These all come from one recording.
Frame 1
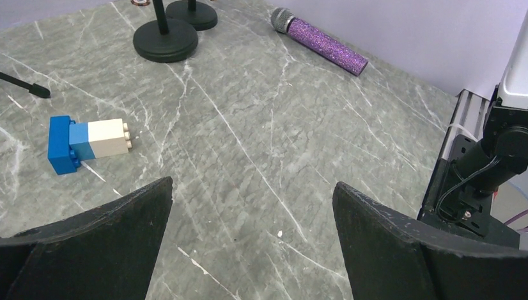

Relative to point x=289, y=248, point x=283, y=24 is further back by 12 inches.
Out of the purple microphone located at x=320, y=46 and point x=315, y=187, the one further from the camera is the purple microphone located at x=320, y=46.
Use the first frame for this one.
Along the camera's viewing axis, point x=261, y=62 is 21 inches out.
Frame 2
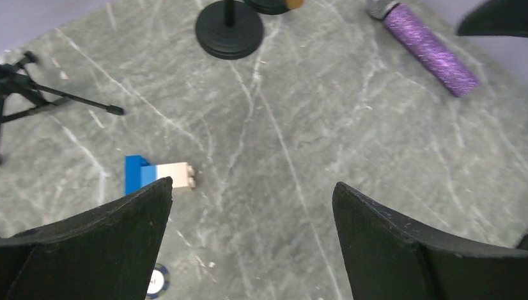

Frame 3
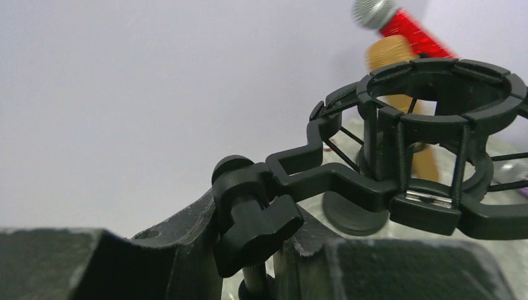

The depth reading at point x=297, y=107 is 21 inches.
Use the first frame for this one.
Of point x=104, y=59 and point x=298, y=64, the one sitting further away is point x=298, y=64.
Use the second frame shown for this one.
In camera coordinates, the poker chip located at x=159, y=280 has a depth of 13 inches.
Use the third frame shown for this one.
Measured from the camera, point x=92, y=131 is 13 inches away.
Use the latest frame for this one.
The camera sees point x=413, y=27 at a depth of 14 inches.
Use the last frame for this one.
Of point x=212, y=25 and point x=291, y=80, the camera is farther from point x=291, y=80.
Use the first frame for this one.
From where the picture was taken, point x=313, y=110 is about 19 inches away.
